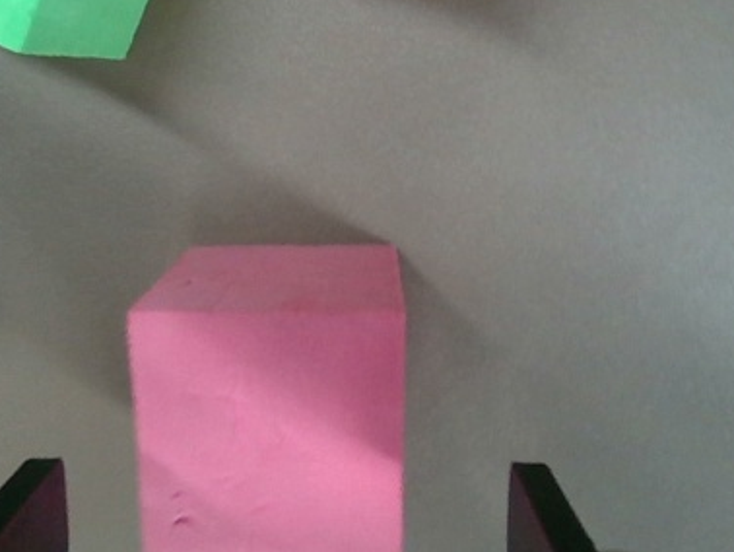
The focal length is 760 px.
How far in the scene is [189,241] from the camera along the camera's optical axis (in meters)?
0.215

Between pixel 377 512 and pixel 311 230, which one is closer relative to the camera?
pixel 377 512

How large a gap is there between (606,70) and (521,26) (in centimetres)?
2.6

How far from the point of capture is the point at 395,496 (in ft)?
0.553

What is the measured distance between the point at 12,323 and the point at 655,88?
0.642 ft

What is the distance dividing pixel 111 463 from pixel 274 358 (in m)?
0.104

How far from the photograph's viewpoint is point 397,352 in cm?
16.0

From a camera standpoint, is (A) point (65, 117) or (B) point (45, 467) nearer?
(B) point (45, 467)

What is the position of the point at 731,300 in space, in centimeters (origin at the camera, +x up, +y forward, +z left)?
(-0.7, 21.6, -10.2)

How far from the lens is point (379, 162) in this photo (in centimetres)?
20.8

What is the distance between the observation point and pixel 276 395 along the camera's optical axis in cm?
16.2

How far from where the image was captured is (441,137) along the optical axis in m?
0.205

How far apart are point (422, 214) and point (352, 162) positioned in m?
0.024

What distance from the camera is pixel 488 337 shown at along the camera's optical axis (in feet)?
0.723

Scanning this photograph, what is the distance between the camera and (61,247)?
0.216 meters

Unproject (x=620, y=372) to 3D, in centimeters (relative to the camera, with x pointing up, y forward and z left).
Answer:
(-2.7, 22.2, -7.3)

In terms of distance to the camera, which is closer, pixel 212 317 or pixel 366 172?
pixel 212 317

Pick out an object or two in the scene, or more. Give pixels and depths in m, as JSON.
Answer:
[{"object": "red block", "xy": [270, 403], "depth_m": 0.163}]
